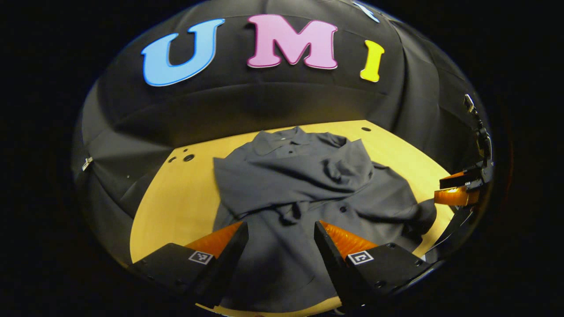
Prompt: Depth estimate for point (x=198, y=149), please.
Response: 54.0cm.

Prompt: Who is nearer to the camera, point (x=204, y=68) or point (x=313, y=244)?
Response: Point (x=313, y=244).

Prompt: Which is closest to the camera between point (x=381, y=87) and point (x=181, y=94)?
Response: Point (x=181, y=94).

